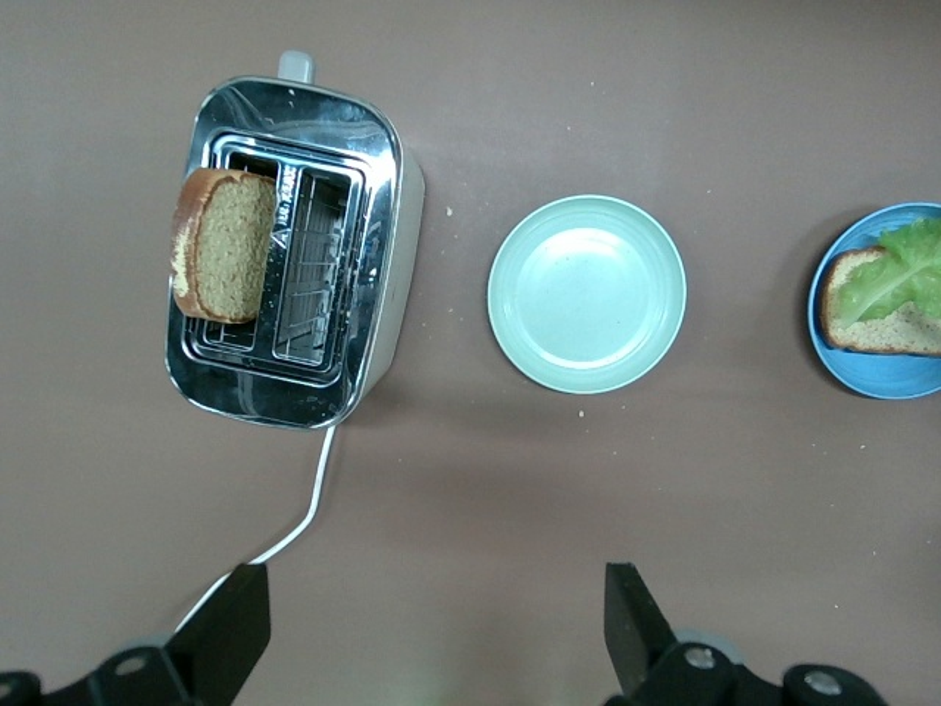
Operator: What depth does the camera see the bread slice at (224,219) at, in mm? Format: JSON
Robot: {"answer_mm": 377}
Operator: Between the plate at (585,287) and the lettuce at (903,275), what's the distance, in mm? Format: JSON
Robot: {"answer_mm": 313}
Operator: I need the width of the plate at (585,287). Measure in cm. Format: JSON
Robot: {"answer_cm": 20}
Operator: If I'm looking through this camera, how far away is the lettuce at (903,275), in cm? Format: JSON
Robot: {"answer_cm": 56}
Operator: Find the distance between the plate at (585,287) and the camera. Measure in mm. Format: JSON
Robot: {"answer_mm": 586}
